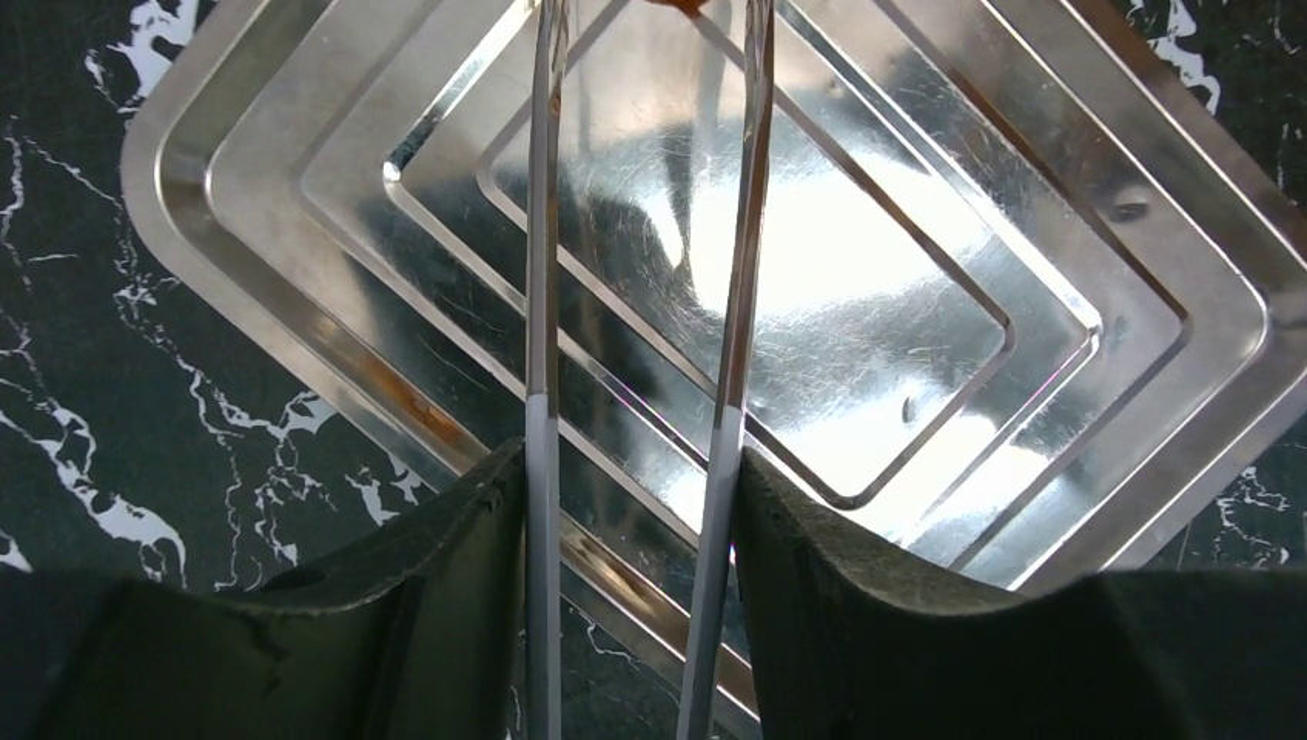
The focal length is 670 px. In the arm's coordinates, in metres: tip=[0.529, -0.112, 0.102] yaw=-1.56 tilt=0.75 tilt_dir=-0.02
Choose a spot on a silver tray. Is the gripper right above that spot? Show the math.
Silver tray: at (1031, 346)
Where the gripper would land: (627, 396)
Error right in the picture ≈ 0.141 m
Error up in the picture ≈ 0.017 m
Picture right, in the arm's axes = (cos(yaw), sin(yaw)) = (cos(-1.56), sin(-1.56)) = (0.011, -1.000)
Picture up, in the arm's axes = (-sin(yaw), cos(yaw)) = (1.000, 0.011)
Move = error right × picture right + error up × picture up = 0.141 × (0.011, -1.000) + 0.017 × (1.000, 0.011) = (0.019, -0.141) m
New position = tip + move = (0.529, -0.112) + (0.019, -0.141) = (0.548, -0.253) m
Length of the move = √(0.019² + (-0.141)²) = 0.142 m
Lined up (within 0.02 m)? 0.142 ≥ 0.02, so no
